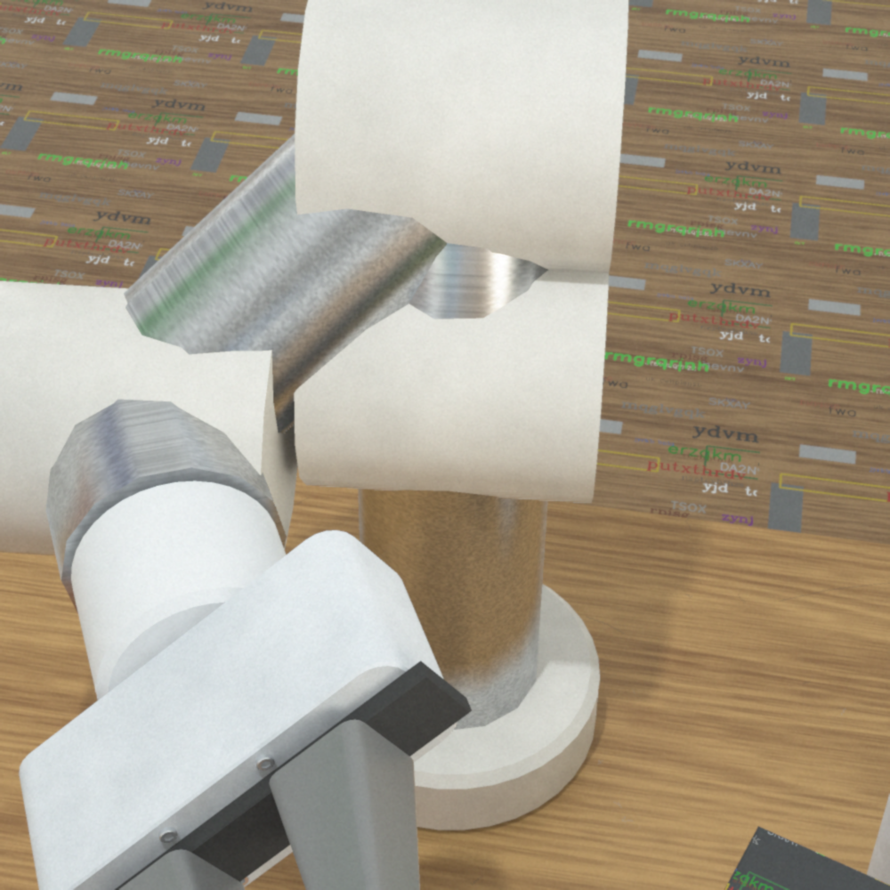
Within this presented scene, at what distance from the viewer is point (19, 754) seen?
2.572 feet

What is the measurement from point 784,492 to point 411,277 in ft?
4.017

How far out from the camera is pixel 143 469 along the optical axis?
578 millimetres

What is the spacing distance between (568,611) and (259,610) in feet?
0.943

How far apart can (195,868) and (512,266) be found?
0.731ft

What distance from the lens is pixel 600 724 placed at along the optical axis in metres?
0.798

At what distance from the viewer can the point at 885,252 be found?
2055mm

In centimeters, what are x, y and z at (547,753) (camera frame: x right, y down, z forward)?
(4.0, 12.1, 74.6)

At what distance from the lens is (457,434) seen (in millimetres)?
627

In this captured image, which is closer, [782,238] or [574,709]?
[574,709]

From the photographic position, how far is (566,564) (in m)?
0.864

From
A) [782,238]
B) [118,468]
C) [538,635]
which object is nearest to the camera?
[118,468]

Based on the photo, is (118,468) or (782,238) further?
(782,238)

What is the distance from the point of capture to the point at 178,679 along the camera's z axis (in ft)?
1.749

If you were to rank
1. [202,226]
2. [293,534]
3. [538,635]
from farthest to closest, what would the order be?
1. [293,534]
2. [538,635]
3. [202,226]

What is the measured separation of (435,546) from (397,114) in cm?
16.7

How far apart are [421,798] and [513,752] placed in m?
0.040

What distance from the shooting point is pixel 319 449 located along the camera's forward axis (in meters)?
0.636

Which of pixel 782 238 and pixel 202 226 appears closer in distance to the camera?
pixel 202 226

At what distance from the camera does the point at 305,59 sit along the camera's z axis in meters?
0.587

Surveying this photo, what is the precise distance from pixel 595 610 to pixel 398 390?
0.254m

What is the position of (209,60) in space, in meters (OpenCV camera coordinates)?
(-0.287, -0.469, 2.319)

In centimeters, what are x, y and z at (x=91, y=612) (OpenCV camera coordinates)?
(-10.4, 4.9, 55.9)
